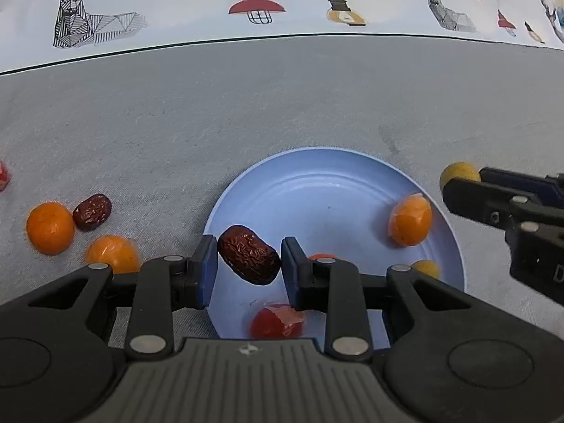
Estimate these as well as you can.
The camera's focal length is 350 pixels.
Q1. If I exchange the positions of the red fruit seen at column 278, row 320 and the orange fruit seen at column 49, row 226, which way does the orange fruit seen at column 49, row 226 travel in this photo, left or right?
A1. right

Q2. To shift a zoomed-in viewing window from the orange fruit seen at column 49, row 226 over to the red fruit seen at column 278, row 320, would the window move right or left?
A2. right

